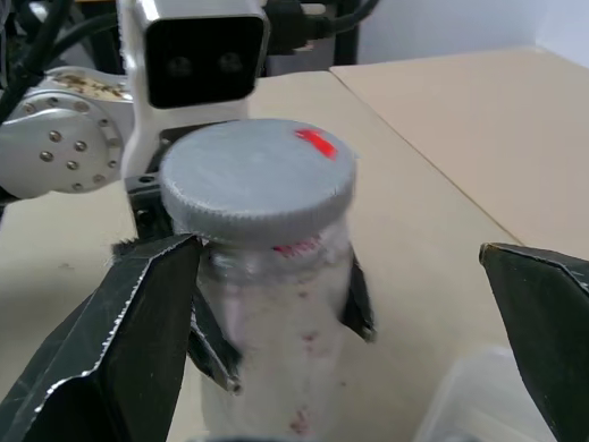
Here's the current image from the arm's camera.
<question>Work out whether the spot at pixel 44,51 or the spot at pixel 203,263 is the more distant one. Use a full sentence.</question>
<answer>Comparing how far the spot at pixel 44,51 and the spot at pixel 203,263 are from the camera, the farther is the spot at pixel 44,51.</answer>
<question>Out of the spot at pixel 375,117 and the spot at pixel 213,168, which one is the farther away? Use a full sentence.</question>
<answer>Of the spot at pixel 375,117 and the spot at pixel 213,168, the one with the larger depth is the spot at pixel 375,117.</answer>
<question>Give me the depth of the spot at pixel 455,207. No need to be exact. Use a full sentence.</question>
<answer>The camera sees the spot at pixel 455,207 at a depth of 16 inches.</answer>
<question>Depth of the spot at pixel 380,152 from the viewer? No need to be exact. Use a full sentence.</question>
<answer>The z-distance from the camera to the spot at pixel 380,152 is 19 inches.</answer>
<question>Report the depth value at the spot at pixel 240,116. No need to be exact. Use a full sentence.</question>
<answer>Relative to the camera, the spot at pixel 240,116 sits at a depth of 7 inches.</answer>
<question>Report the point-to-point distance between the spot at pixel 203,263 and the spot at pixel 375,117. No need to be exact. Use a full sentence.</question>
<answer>The spot at pixel 203,263 and the spot at pixel 375,117 are 19 inches apart.</answer>
